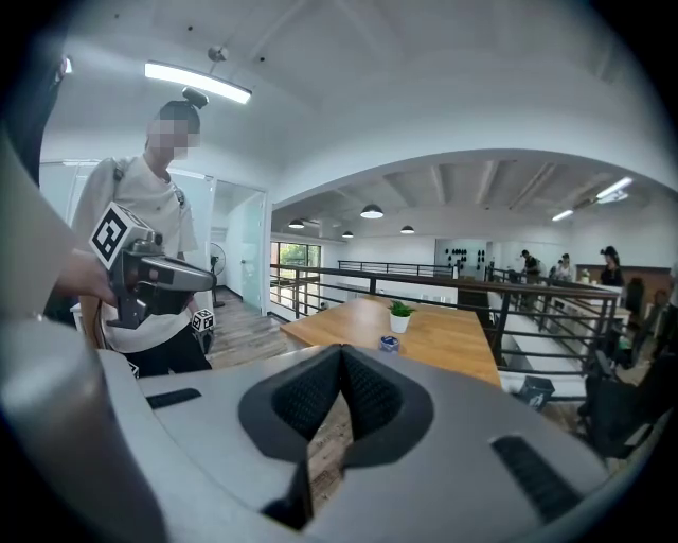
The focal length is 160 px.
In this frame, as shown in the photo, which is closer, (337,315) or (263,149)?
(337,315)

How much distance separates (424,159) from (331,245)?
19.832ft

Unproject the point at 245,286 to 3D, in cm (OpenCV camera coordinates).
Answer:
(-210.2, 39.9, 318.4)

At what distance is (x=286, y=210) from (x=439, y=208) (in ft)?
18.281

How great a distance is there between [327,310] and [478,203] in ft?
21.201

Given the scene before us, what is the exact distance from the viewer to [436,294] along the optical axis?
454.6cm

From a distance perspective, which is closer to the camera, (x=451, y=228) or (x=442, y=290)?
(x=442, y=290)

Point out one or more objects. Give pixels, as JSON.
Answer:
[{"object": "tape", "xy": [389, 345]}]

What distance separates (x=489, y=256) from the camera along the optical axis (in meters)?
4.675

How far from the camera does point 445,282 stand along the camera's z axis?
1.248 m

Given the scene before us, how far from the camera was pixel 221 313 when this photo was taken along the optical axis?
105.44 inches

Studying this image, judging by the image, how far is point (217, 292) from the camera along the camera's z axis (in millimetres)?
4067

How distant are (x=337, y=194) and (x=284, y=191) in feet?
9.687

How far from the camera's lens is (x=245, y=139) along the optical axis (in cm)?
205.5

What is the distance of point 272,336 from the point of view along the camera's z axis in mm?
2119

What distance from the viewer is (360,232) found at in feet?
22.528

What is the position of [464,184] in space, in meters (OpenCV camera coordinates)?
(3.642, -2.506, 3.728)

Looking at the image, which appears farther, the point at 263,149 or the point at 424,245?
the point at 424,245
